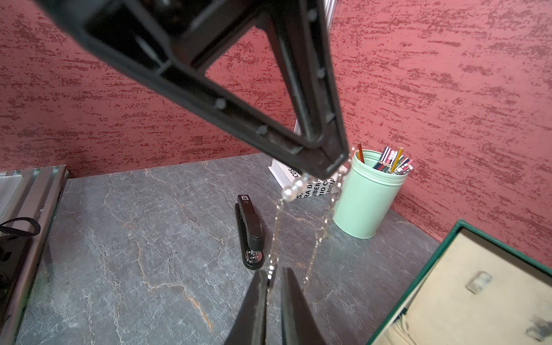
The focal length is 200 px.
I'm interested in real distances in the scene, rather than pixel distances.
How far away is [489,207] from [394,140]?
23.4 cm

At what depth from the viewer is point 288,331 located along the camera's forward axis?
6.8cm

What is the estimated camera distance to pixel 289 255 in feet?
1.224

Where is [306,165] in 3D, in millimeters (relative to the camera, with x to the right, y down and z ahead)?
(11, -3, 71)

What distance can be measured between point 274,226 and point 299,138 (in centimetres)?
37.8

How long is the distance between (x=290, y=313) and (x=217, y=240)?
0.329m

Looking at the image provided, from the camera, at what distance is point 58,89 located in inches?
15.45

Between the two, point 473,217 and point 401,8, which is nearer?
point 473,217

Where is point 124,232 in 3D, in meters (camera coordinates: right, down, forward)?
(-0.271, 0.100, 0.346)

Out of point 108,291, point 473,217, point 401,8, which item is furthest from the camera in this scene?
point 401,8

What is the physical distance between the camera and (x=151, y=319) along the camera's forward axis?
255 mm

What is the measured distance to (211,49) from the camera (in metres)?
0.068

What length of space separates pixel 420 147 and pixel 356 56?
312 millimetres

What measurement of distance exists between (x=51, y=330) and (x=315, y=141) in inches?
14.50

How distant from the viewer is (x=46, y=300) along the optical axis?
0.817ft

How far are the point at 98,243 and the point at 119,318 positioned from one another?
0.138 m

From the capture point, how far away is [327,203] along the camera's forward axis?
1.726 ft

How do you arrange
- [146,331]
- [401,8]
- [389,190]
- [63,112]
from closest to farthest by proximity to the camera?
[146,331] → [389,190] → [63,112] → [401,8]

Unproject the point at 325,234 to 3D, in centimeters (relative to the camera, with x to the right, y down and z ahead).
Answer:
(10.7, 12.4, 43.4)

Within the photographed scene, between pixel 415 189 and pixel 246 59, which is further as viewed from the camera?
pixel 246 59

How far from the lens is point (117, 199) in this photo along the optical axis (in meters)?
0.404

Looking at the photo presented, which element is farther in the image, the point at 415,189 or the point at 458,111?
the point at 415,189

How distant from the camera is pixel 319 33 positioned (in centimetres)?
5.8
